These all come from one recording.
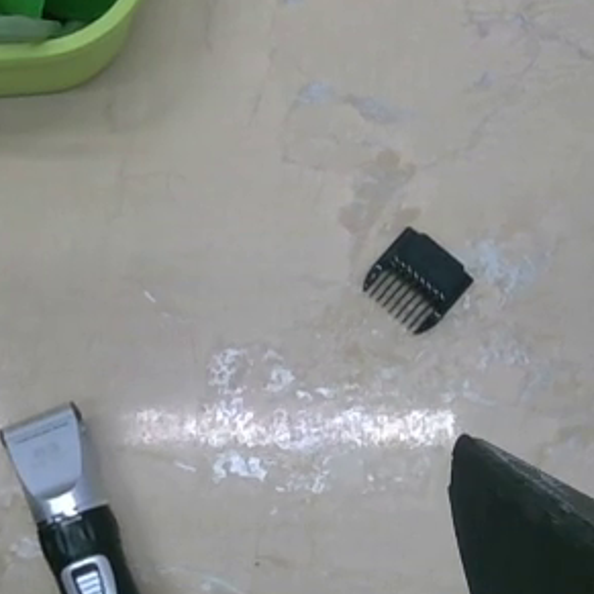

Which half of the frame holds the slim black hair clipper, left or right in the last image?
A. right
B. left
B.
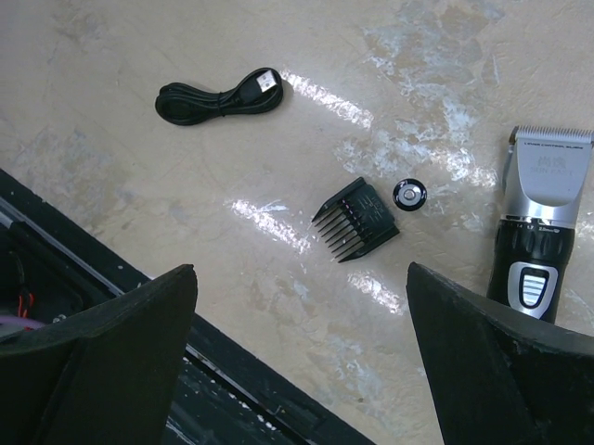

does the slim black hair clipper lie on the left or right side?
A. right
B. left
A.
